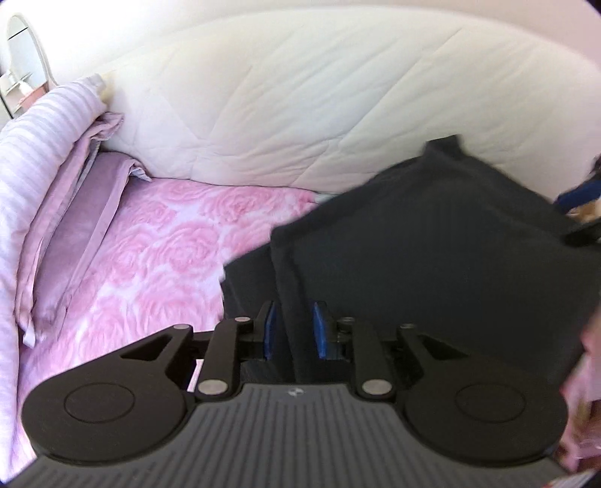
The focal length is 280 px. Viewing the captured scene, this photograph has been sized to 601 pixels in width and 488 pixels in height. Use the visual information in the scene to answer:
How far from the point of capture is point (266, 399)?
5.9 cm

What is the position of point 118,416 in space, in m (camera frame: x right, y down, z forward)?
(-0.041, 0.037, 0.045)

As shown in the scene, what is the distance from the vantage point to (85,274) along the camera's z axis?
0.409m

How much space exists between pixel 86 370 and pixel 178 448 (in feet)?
0.132

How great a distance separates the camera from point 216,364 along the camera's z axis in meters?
0.073

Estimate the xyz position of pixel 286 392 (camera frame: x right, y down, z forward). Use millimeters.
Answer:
(-4, 35, 62)

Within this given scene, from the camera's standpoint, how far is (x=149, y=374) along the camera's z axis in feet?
0.204

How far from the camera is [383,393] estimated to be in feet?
0.197

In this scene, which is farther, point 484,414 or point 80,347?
point 80,347

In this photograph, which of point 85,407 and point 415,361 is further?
point 415,361

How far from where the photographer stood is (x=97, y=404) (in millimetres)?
46

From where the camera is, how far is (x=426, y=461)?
38 millimetres

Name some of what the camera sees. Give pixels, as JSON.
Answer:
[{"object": "white duvet", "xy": [319, 98]}, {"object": "bed cover", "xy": [157, 243]}]

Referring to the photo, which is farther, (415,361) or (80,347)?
(80,347)

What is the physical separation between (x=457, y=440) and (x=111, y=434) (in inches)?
2.83

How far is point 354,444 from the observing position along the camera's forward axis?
45 mm

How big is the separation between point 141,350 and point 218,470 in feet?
0.180

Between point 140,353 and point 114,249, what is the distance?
1.616ft
